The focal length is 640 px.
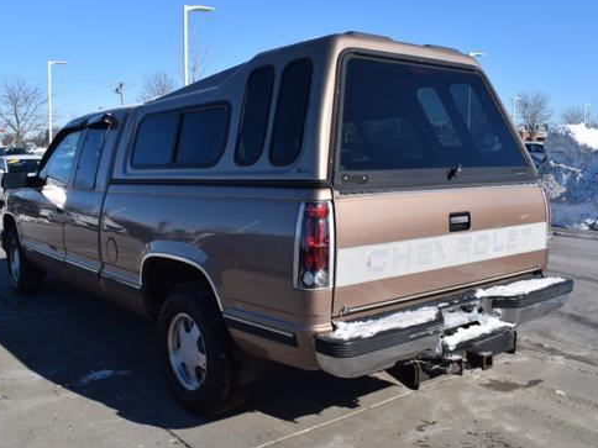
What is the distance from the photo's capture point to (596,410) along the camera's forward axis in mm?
4157

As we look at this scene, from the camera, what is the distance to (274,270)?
3.15 meters

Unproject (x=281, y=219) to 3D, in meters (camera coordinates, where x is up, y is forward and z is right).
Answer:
(0.02, 3.13, -0.09)

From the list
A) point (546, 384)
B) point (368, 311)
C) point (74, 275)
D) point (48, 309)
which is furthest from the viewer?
point (48, 309)

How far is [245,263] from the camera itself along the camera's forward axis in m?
3.33

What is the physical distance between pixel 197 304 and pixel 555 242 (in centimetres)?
928

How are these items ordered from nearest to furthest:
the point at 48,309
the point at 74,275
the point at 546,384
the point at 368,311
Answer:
1. the point at 368,311
2. the point at 546,384
3. the point at 74,275
4. the point at 48,309

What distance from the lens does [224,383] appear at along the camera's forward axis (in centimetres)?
374

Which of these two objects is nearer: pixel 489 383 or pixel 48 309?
pixel 489 383

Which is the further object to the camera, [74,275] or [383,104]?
[74,275]

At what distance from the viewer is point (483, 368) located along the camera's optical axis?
3.76 metres

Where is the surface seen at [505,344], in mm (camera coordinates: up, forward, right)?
(-714, 3809, 1221)

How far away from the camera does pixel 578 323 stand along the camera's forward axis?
613 cm

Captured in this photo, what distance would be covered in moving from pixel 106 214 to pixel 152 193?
722 millimetres

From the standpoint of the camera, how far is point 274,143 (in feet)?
11.2

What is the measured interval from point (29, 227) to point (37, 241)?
0.30 metres

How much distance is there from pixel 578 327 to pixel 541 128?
7397 cm

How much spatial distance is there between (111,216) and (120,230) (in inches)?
7.4

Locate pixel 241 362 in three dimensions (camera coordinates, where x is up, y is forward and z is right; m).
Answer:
(-0.81, 3.73, -0.34)

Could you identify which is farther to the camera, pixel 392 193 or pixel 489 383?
pixel 489 383

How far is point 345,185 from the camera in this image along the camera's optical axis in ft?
10.3

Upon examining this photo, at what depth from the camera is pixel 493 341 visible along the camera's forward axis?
12.1 ft

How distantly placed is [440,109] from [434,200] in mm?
805
